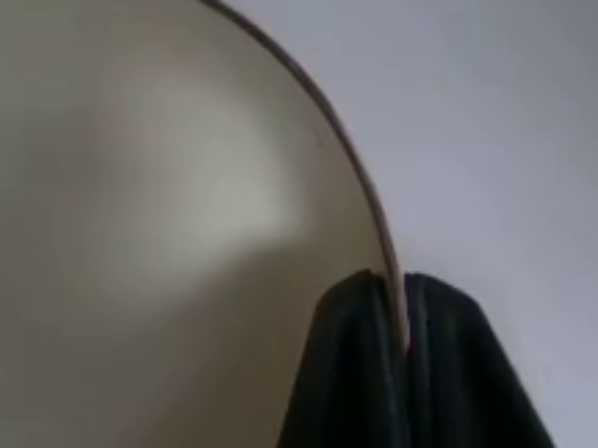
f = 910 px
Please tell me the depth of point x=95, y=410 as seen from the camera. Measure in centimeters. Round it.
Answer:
16 cm
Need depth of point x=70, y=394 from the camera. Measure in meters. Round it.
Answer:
0.17 m
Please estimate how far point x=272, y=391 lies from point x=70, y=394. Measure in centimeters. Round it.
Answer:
4 cm
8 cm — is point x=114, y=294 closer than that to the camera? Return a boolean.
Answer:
false
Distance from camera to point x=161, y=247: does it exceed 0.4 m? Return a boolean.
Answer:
false
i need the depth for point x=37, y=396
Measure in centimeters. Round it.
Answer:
17 cm
